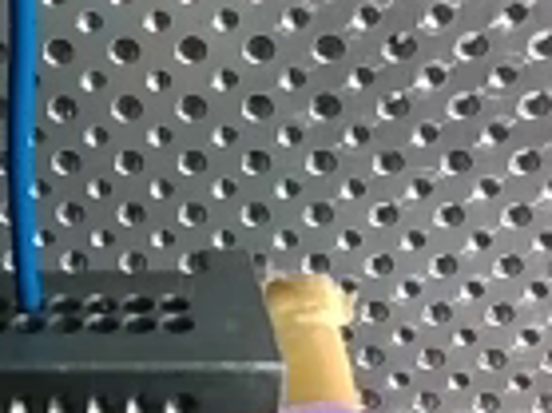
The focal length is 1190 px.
Input: At what distance from the camera does the small dark connector at pixel (65, 375) appear? Report lengths in m. Tell me briefly.
Output: Somewhere near 0.108 m.
Input: For pixel (339, 49) and pixel (486, 387), whose distance to the camera is larger? Answer in a sentence.
Output: That's pixel (486, 387).
Input: Find the distance between pixel (208, 232) and the small dark connector at pixel (65, 375). Report lengths in m. Tell me briefly.
Output: 0.288 m
